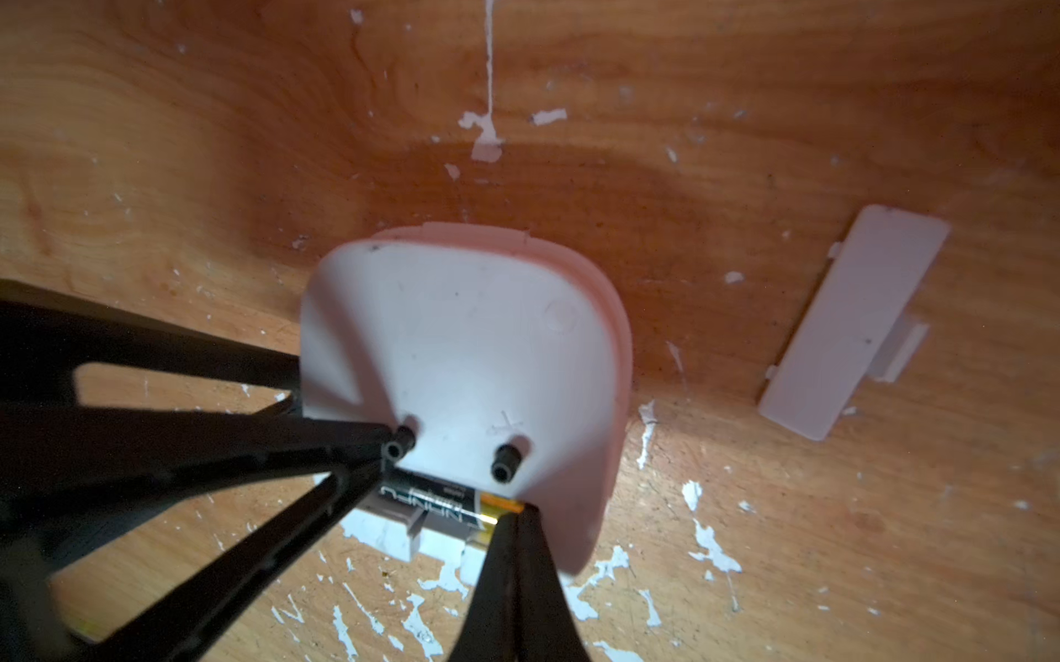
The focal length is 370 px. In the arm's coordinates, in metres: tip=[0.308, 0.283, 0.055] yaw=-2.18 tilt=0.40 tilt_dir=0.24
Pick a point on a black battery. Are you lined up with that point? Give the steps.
Black battery: at (436, 498)
Going straight down, the gripper lands at: (556, 451)
Offset right in the image ~ -0.027 m
Offset up in the image ~ 0.002 m
Image right, in the arm's axes = (cos(yaw), sin(yaw)) = (cos(-2.18), sin(-2.18)) = (-0.572, -0.820)
Image up, in the arm's axes = (-sin(yaw), cos(yaw)) = (0.820, -0.572)
Move = offset right * image right + offset up * image up = -0.027 * (-0.572, -0.820) + 0.002 * (0.820, -0.572) = (0.017, 0.021) m
New position = tip + move = (0.308, 0.283) + (0.017, 0.021) = (0.325, 0.304) m
Distance to move = sqrt(0.017**2 + 0.021**2) = 0.027 m
Lined up (within 0.02 m)? 0.027 >= 0.02, so no
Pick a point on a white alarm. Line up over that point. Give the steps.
White alarm: at (465, 343)
Going straight down, the gripper lands at: (556, 451)
Offset right in the image ~ -0.016 m
Offset up in the image ~ 0.046 m
Image right, in the arm's axes = (cos(yaw), sin(yaw)) = (cos(-2.18), sin(-2.18)) = (-0.572, -0.820)
Image up, in the arm's axes = (-sin(yaw), cos(yaw)) = (0.820, -0.572)
Move = offset right * image right + offset up * image up = -0.016 * (-0.572, -0.820) + 0.046 * (0.820, -0.572) = (0.047, -0.013) m
New position = tip + move = (0.308, 0.283) + (0.047, -0.013) = (0.355, 0.270) m
Distance to move = sqrt(0.047**2 + (-0.013)**2) = 0.049 m
Lined up before moving (within 0.02 m)? 0.049 >= 0.02, so no
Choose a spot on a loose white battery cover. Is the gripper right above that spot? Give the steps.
Loose white battery cover: at (848, 321)
Going straight down, the gripper lands at: (556, 451)
Offset right in the image ~ 0.079 m
Offset up in the image ~ 0.050 m
Image right, in the arm's axes = (cos(yaw), sin(yaw)) = (cos(-2.18), sin(-2.18)) = (-0.572, -0.820)
Image up, in the arm's axes = (-sin(yaw), cos(yaw)) = (0.820, -0.572)
Move = offset right * image right + offset up * image up = 0.079 * (-0.572, -0.820) + 0.050 * (0.820, -0.572) = (-0.004, -0.093) m
New position = tip + move = (0.308, 0.283) + (-0.004, -0.093) = (0.304, 0.190) m
Distance to move = sqrt((-0.004)**2 + (-0.093)**2) = 0.093 m
Lined up (within 0.02 m)? 0.093 >= 0.02, so no
